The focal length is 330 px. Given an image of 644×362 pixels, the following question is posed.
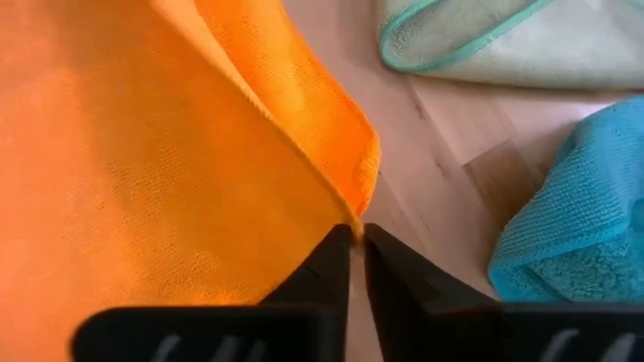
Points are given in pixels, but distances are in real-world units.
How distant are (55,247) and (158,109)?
3.17 inches

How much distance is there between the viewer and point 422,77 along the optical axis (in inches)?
7.60

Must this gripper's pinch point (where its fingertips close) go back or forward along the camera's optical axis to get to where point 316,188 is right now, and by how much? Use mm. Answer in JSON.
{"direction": "forward", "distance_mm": 52}

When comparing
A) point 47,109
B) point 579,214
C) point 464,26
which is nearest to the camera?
point 579,214

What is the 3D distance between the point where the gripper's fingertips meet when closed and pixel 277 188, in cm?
6.5

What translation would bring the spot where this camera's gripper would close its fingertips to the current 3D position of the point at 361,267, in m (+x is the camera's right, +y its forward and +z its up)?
(0.007, 0.059, -0.026)

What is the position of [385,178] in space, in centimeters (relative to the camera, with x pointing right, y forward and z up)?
(3.2, 17.9, 0.2)

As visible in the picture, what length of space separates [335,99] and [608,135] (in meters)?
0.131

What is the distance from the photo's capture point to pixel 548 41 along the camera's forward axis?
0.196 metres

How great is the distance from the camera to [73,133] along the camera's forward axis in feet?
0.523

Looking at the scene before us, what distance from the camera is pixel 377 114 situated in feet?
0.608

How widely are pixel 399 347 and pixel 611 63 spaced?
0.790ft

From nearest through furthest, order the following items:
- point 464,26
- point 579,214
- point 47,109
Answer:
point 579,214 → point 47,109 → point 464,26

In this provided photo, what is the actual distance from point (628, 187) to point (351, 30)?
0.160 m

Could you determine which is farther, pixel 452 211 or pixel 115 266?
pixel 452 211

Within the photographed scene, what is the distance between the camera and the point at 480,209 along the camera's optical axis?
0.595 feet

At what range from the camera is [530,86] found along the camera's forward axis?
0.200 meters

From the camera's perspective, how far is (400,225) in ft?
0.573

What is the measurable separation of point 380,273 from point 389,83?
13.7cm

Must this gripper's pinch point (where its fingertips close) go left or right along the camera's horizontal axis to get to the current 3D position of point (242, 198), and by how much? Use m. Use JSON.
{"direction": "left", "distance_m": 0.053}

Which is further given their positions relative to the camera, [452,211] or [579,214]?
[452,211]

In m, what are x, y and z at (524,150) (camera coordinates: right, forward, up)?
(0.117, 0.191, 0.019)

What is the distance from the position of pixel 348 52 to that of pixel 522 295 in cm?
16.3

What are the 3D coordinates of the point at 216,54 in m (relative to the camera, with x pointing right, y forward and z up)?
(-0.057, 0.166, 0.065)

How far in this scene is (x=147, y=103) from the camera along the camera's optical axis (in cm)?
16.4

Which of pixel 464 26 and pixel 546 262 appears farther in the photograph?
pixel 464 26

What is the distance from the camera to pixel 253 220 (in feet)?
0.526
